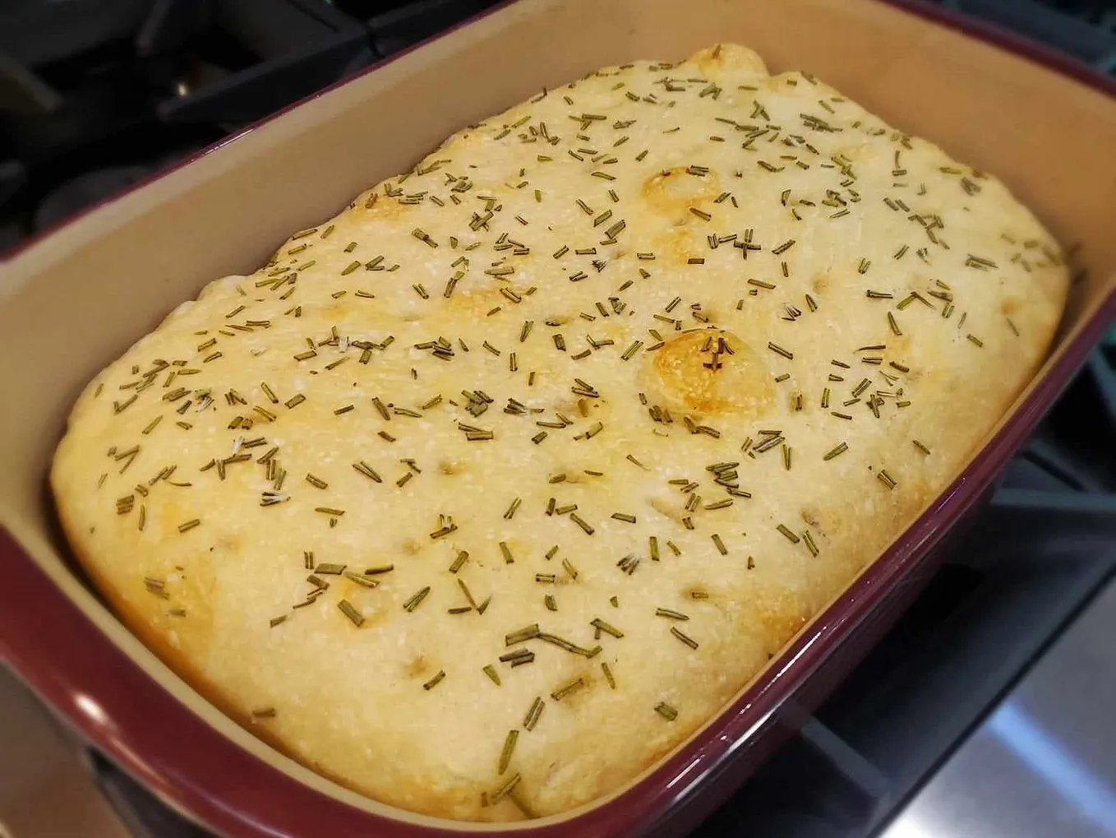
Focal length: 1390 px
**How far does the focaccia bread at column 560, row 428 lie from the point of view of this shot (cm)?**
35.0 cm

